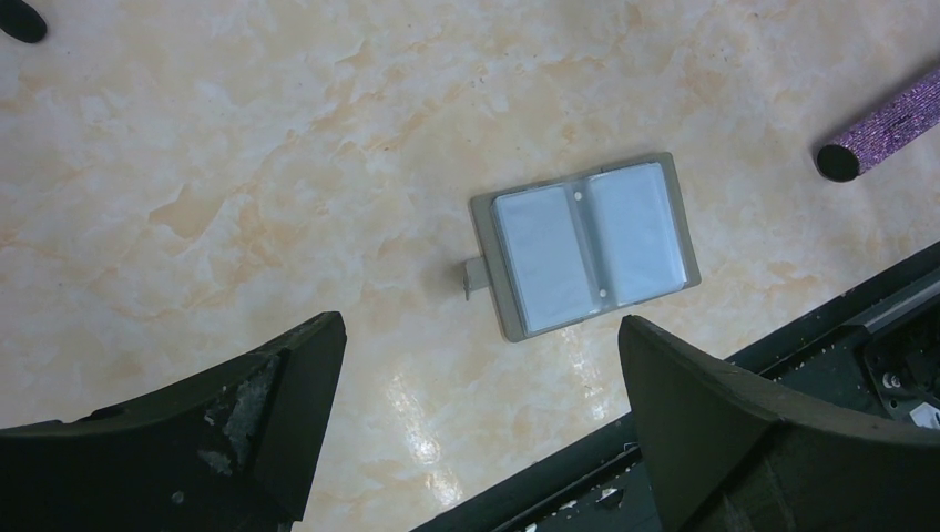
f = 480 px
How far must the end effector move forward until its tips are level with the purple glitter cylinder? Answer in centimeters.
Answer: 26
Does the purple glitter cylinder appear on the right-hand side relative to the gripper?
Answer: yes
